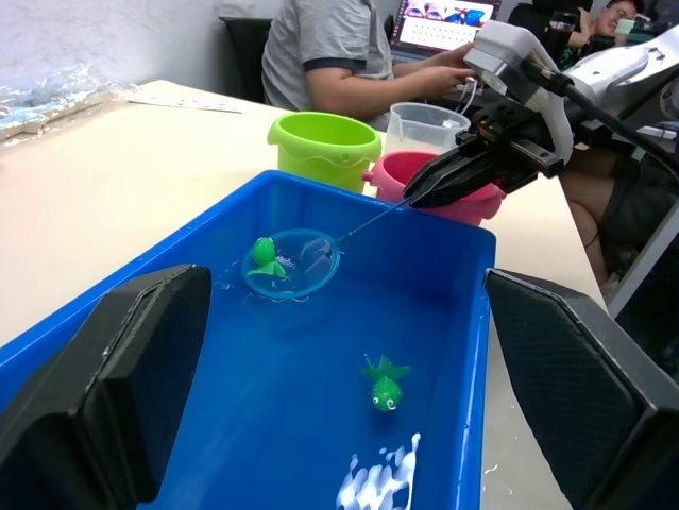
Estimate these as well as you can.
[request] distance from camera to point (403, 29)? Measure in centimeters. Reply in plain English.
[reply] About 130.6cm from the camera.
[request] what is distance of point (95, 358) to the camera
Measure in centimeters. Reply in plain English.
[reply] It's 5.7cm away.
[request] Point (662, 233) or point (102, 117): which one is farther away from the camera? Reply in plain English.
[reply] Point (662, 233) is the farther one.
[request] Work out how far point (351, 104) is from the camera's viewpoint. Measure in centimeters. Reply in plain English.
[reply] I'd estimate 87.2cm.
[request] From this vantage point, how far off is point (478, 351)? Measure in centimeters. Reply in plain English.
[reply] I'd estimate 18.7cm.
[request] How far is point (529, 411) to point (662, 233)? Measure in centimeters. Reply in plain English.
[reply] Just about 130.3cm.
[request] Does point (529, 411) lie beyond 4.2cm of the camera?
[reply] Yes.
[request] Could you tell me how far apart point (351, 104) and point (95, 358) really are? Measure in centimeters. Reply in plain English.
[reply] Approximately 88.0cm.
